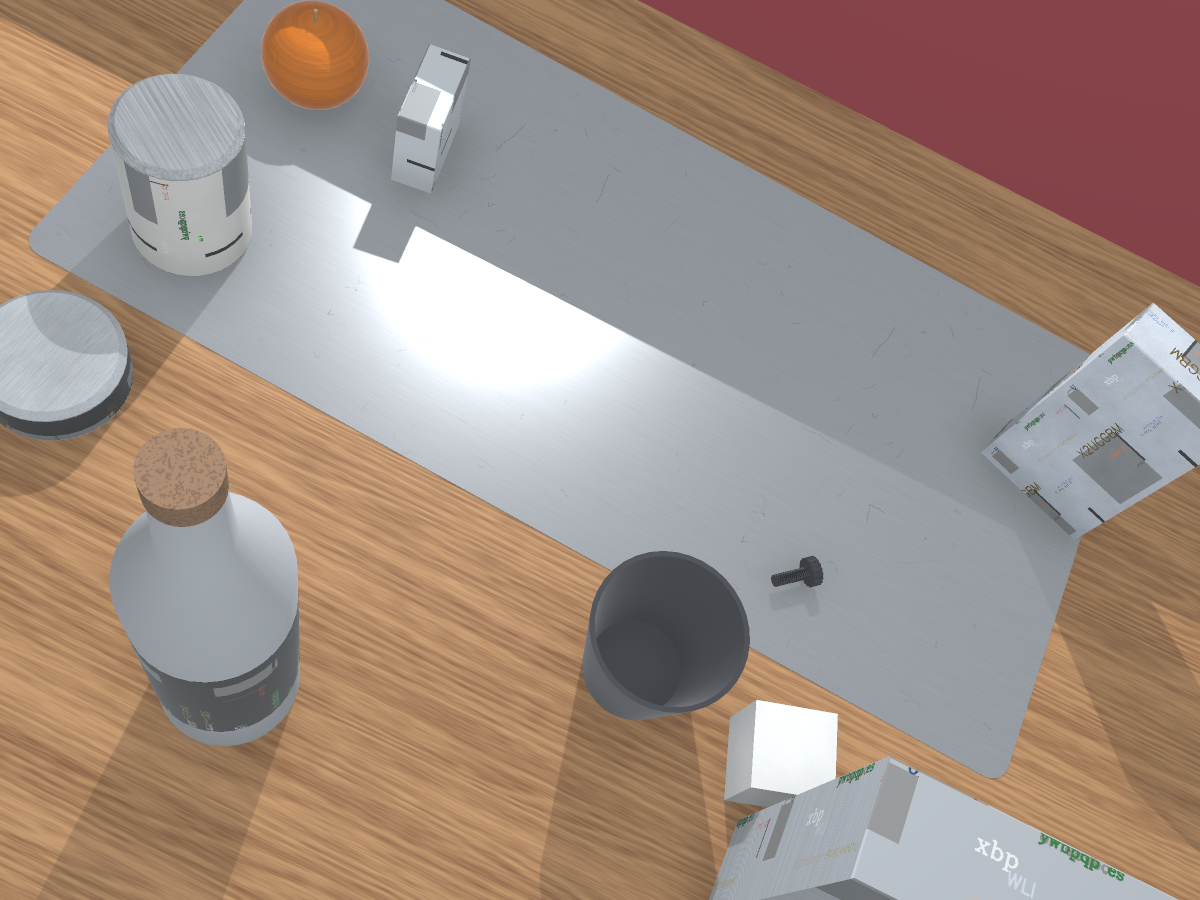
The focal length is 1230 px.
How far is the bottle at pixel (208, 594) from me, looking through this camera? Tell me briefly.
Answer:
Close to 479 millimeters.
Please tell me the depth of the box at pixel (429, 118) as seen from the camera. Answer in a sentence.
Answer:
The camera is 783 millimeters from the box at pixel (429, 118).
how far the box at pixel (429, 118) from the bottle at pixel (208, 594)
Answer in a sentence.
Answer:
I get 407 millimeters.
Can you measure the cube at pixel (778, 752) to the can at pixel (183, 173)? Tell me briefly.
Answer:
Somewhere around 461 millimeters.
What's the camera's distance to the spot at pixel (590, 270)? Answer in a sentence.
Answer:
It's about 845 millimeters away.
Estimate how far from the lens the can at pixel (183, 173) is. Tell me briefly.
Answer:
Roughly 683 millimeters.
